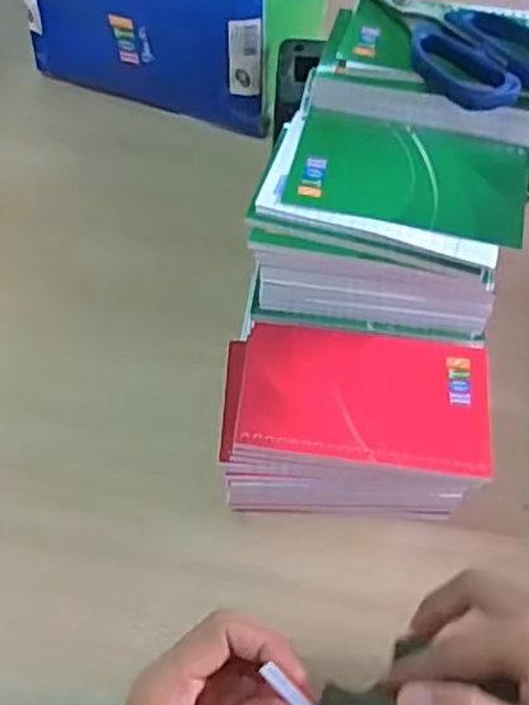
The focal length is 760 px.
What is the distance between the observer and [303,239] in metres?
0.42

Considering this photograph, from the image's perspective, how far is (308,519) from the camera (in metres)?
0.46

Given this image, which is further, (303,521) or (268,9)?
(268,9)

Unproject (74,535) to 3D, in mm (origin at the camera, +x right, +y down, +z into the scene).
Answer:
(-109, 105, 433)

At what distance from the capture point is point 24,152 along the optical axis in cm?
64.6

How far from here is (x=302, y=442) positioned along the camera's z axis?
39.1 cm

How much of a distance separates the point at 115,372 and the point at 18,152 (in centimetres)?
25.8

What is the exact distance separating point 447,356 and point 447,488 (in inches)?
2.96

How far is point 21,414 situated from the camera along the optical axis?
0.47 m

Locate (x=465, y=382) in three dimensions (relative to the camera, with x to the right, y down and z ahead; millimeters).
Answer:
(108, 16, 417)

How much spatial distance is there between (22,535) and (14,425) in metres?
0.07

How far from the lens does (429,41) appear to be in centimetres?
45.0

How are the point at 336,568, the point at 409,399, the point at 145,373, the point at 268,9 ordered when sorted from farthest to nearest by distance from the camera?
the point at 268,9, the point at 145,373, the point at 336,568, the point at 409,399

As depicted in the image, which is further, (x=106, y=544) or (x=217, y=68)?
(x=217, y=68)

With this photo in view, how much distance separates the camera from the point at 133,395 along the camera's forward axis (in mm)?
492

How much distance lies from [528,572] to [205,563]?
18.7 cm

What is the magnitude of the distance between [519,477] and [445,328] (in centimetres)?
11.2

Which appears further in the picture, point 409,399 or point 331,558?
point 331,558

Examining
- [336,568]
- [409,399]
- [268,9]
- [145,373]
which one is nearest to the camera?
[409,399]

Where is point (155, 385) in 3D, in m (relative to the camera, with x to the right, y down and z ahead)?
(-0.073, 0.021, 0.500)

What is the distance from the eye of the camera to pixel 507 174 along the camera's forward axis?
43.5 centimetres

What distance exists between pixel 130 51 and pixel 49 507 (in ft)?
1.21

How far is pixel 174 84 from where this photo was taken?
2.047 feet
